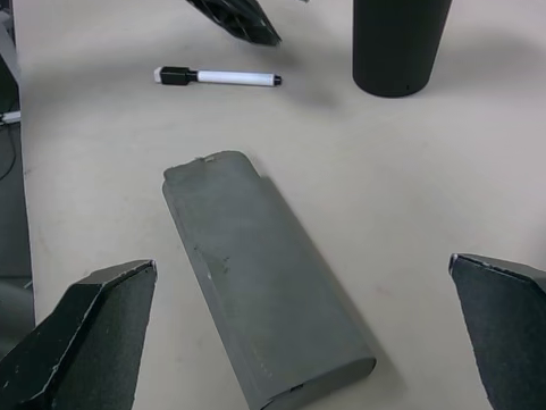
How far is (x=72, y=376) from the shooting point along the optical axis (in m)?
0.06

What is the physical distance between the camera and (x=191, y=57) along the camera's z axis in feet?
1.32

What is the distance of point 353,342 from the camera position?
190 millimetres

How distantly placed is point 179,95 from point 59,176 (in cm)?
11.5

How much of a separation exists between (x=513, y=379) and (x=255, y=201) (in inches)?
7.23

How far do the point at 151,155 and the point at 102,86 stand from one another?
0.355 ft

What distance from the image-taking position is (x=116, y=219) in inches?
11.45

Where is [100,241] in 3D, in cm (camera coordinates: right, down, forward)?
(-11.0, 2.3, 28.1)

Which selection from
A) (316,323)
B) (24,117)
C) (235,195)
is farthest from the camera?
(24,117)

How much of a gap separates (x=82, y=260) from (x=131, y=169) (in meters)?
0.08

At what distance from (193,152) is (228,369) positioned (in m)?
0.16

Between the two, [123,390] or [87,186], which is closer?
[123,390]

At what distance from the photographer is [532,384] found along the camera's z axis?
2.95 inches

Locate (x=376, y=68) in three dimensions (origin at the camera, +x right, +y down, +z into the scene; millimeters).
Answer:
(74, -98, 328)

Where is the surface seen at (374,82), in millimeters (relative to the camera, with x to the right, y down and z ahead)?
(74, -90, 337)

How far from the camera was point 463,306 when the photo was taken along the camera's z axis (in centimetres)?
10.2

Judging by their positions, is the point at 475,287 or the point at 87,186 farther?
the point at 87,186

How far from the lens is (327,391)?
201 mm

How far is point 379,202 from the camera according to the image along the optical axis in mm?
274

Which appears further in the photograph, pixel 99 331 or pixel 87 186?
pixel 87 186

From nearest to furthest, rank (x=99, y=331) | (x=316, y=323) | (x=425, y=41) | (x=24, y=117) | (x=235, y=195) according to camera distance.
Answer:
(x=99, y=331), (x=316, y=323), (x=235, y=195), (x=425, y=41), (x=24, y=117)

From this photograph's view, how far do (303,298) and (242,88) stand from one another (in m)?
0.21

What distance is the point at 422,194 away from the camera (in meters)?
0.28
